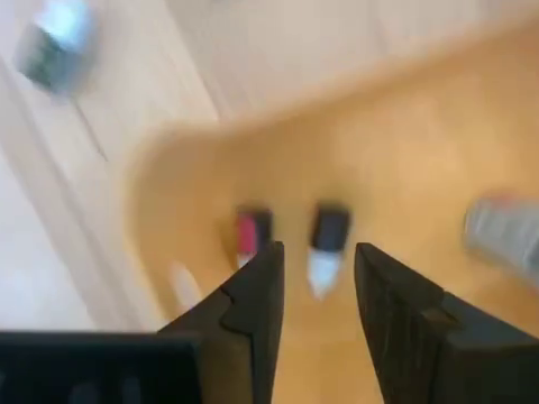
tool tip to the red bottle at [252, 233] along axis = 2.9 inches
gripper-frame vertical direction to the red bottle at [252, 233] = down
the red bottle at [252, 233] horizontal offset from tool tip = left by 1.0 inches
